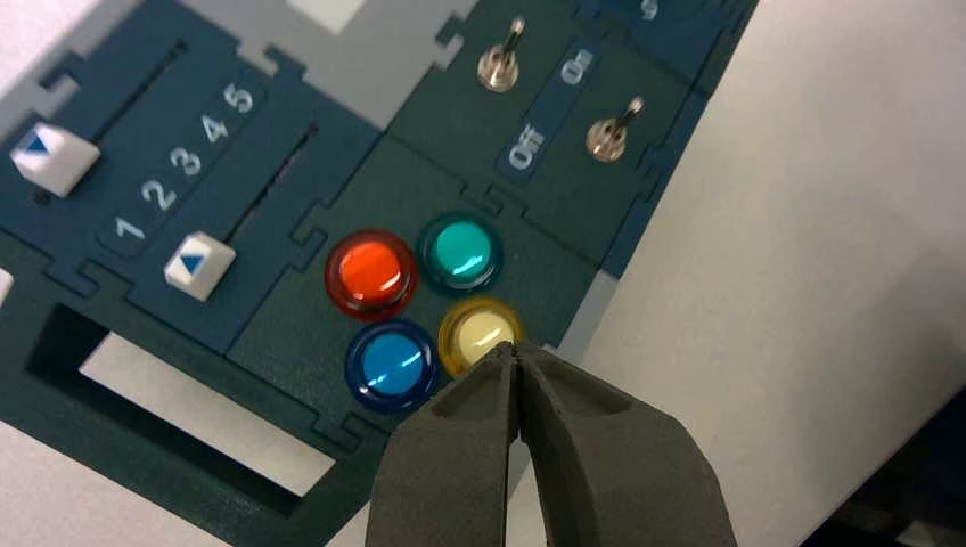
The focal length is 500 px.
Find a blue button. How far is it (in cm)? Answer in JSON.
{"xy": [392, 364], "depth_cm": 16.7}
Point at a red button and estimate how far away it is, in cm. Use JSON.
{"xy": [370, 274], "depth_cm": 17.0}
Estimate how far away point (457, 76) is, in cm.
19.8
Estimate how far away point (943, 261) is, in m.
0.340
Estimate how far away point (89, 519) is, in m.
0.203
